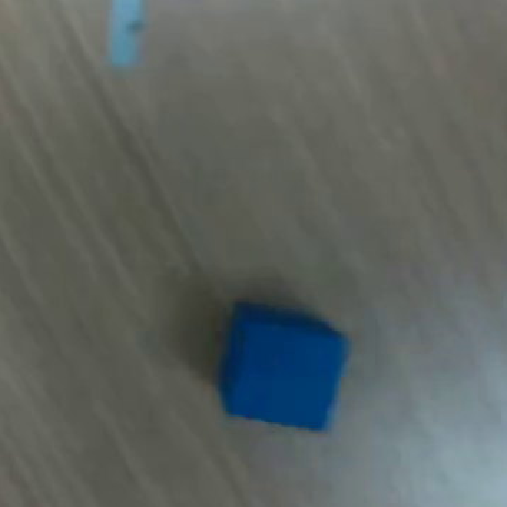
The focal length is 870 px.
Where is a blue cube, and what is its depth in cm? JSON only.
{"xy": [285, 357], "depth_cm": 21.5}
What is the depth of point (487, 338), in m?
0.241
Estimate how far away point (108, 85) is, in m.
0.229
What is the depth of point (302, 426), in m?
0.218
